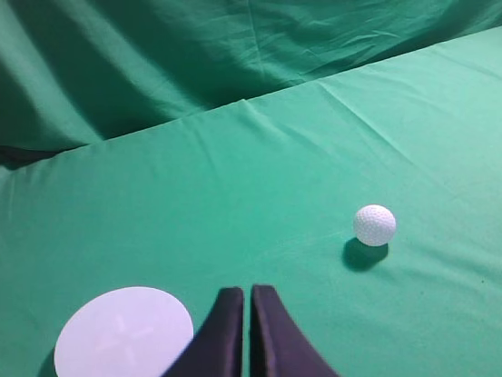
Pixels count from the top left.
### Give three numbers, x, y, z, in centimeters: the position of the white dimpled ball relative to the camera, with axes x right, y down, z forward.
(12.6, 1.6, 42.6)

